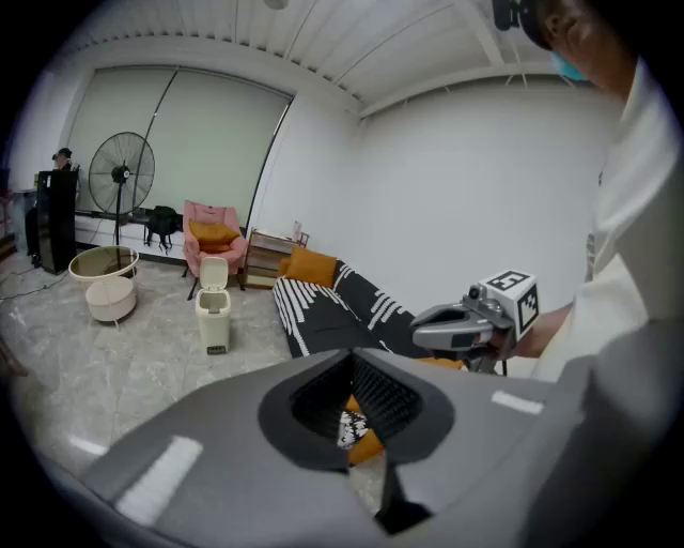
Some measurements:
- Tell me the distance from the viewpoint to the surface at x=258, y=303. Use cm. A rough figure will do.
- Approximately 164 cm.
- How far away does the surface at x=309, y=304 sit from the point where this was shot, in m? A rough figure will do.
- 1.28 m, roughly.
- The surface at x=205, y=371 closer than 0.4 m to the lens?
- nope
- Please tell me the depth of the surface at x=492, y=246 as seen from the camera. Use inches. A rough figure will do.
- Somewhere near 28 in.
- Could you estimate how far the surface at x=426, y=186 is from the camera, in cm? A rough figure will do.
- Depth: 111 cm.
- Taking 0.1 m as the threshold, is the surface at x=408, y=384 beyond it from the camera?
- nope
